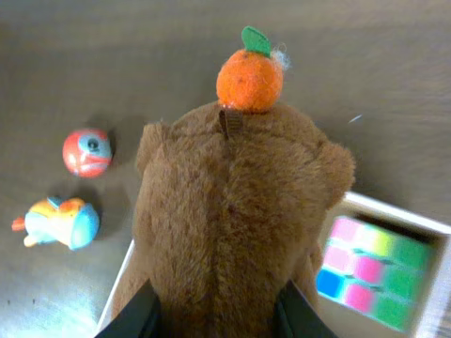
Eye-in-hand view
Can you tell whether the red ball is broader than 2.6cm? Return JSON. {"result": true}
